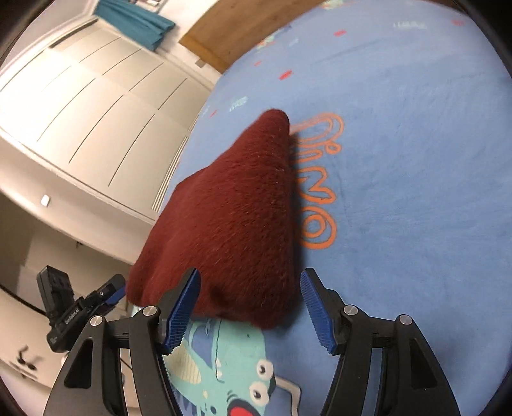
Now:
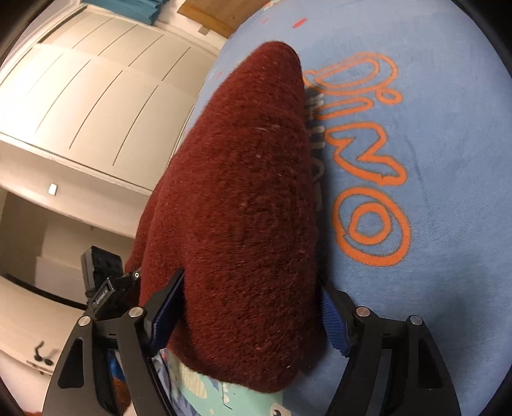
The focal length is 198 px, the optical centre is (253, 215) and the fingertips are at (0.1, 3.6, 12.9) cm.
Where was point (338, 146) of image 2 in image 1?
[298, 182]
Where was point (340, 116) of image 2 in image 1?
[302, 162]
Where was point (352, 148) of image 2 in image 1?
[306, 183]
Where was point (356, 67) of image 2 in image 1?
[318, 124]
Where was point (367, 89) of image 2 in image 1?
[321, 143]
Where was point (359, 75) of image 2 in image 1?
[318, 131]
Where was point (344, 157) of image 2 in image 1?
[301, 189]
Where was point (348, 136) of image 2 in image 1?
[305, 175]
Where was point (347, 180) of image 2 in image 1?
[302, 202]
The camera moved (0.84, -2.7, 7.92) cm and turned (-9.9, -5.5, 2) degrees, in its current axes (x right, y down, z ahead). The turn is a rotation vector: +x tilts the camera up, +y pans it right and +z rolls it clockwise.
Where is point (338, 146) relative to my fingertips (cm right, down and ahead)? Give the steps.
Same point in image 1: (298, 182)
Lens distortion: too large to triangulate
Estimated depth ≈ 12.6 cm
Right of the camera ≈ 6.1 cm
Down from the camera ≈ -4.9 cm
Offset = (right, down, depth) - fingertips = (6.1, -4.9, 12.6) - (0.1, 3.6, 12.9) = (6.0, -8.5, -0.3) cm
Between the fingers? no
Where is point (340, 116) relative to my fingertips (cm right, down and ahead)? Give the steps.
Same point in image 1: (302, 162)
Lens distortion: too large to triangulate
Estimated depth ≈ 13.1 cm
Right of the camera ≈ 6.9 cm
Down from the camera ≈ -7.8 cm
Offset = (right, down, depth) - fingertips = (6.9, -7.8, 13.1) - (0.1, 3.6, 12.9) = (6.8, -11.4, 0.2) cm
Between the fingers? no
